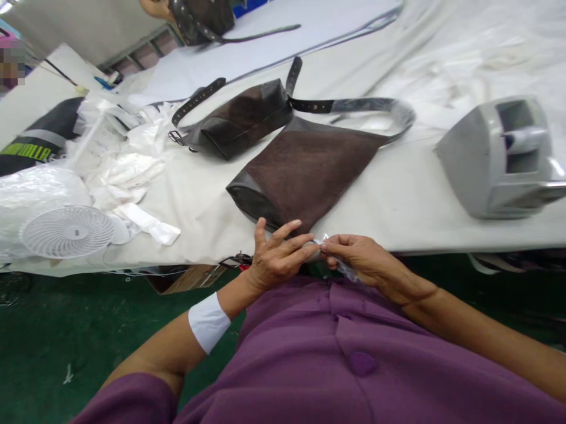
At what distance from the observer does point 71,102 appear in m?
0.674

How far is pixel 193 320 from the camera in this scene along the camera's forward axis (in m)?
0.244

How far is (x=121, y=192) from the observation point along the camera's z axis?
0.538 meters

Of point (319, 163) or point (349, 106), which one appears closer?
point (319, 163)

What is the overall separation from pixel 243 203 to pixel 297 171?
12.5cm

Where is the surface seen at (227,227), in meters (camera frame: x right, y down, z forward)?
(-0.140, 0.050, 0.436)

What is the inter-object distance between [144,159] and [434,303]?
0.903m

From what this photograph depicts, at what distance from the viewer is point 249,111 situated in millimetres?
464

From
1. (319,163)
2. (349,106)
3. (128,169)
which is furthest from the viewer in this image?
(128,169)

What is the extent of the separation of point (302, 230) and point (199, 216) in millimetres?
303

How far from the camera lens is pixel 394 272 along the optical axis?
0.255 meters

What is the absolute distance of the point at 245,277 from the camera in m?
0.295

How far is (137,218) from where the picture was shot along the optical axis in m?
0.500

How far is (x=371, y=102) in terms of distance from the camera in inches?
18.53

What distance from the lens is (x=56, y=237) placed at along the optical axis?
1.114ft

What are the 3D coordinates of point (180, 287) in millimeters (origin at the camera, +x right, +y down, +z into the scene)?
(-532, 522, 871)

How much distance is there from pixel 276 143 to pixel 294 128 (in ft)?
0.195

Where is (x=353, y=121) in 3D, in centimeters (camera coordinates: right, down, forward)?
(17.0, -30.5, 50.9)

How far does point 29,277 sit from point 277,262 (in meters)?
3.576

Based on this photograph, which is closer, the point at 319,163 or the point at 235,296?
the point at 235,296

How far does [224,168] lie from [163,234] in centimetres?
31.0

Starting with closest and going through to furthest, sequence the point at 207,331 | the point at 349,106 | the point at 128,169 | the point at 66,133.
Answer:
the point at 207,331
the point at 349,106
the point at 128,169
the point at 66,133

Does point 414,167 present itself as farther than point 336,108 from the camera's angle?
No
